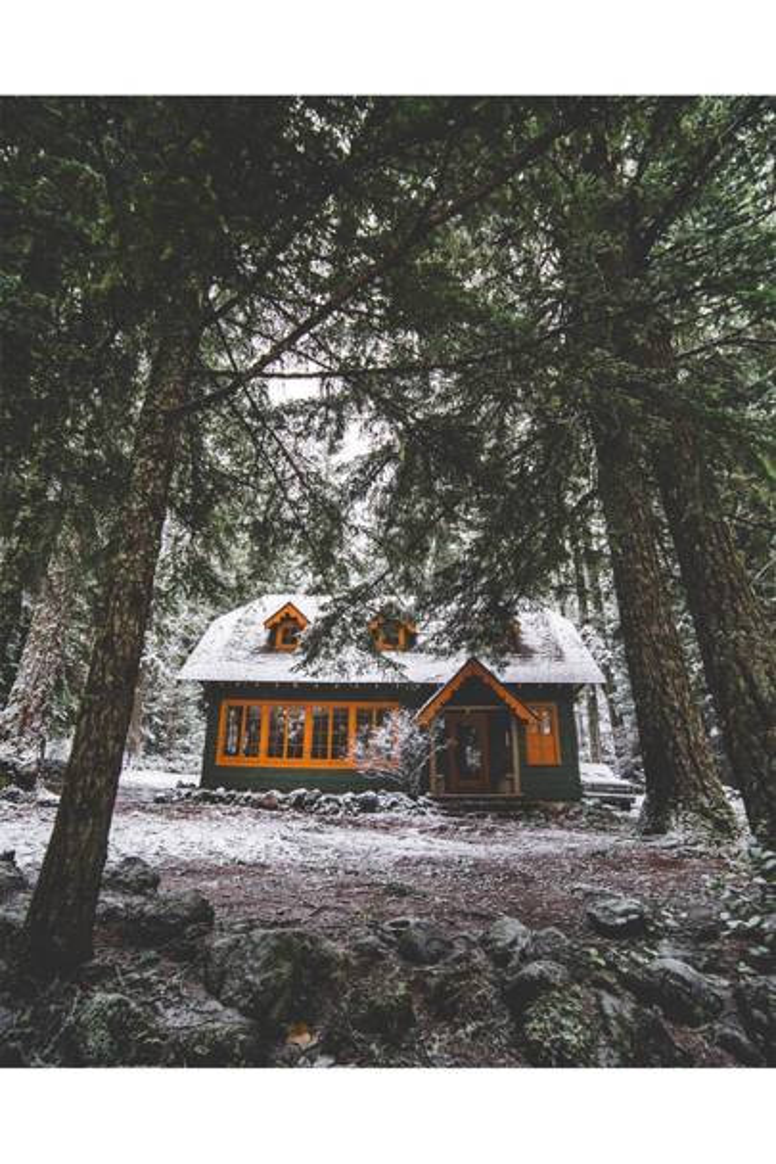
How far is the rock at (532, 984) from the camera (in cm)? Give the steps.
Edges: (507, 1003), (565, 966)
Real size ≈ 30.5 cm
Size in the image = √((565 − 507)² + (1003 − 966)²) = 69 px
Focal length ≈ 540 px
Distance from the camera = focal length × real size / size in the image = 540 × 30.5 / 69 = 238.7 cm
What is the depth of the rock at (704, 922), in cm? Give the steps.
Edges: (682, 924), (721, 924)
Real size ≈ 23.4 cm
Size in the image = 721 − 682 = 39 px
Distance from the camera = focal length × real size / size in the image = 540 × 23.4 / 39 = 324.0 cm
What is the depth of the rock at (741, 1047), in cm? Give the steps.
Edges: (719, 1024), (761, 1067)
Real size ≈ 24.3 cm
Size in the image = √((761 − 719)² + (1067 − 1024)²) = 60 px
Distance from the camera = focal length × real size / size in the image = 540 × 24.3 / 60 = 218.7 cm
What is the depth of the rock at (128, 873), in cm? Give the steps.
Edges: (103, 878), (160, 878)
Real size ≈ 39.1 cm
Size in the image = 160 − 103 = 57 px
Distance from the camera = focal length × real size / size in the image = 540 × 39.1 / 57 = 370.4 cm
